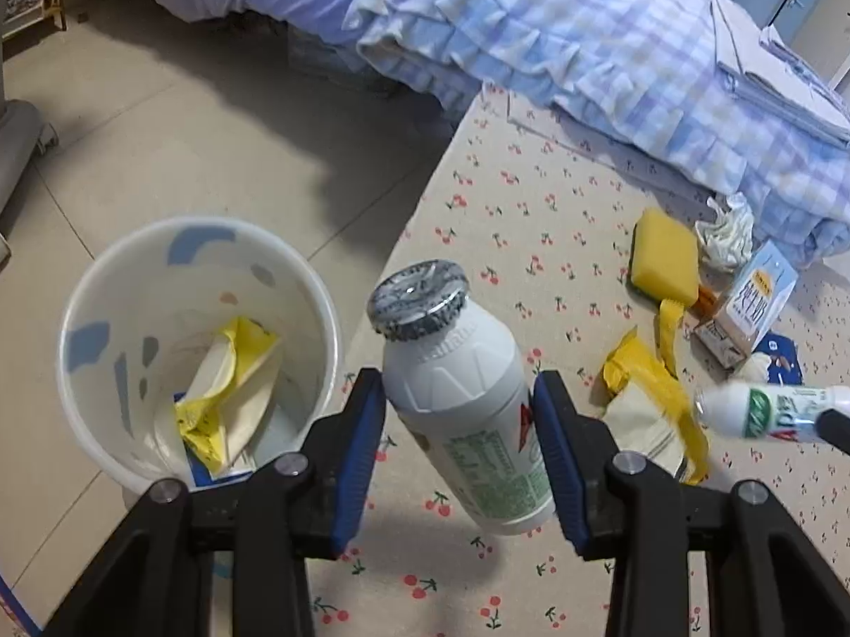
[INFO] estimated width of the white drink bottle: 3 cm.
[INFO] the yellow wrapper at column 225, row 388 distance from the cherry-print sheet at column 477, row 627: 24 cm.
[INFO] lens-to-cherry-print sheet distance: 16 cm.
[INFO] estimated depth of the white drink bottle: 10 cm.
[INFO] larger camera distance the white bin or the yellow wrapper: The yellow wrapper.
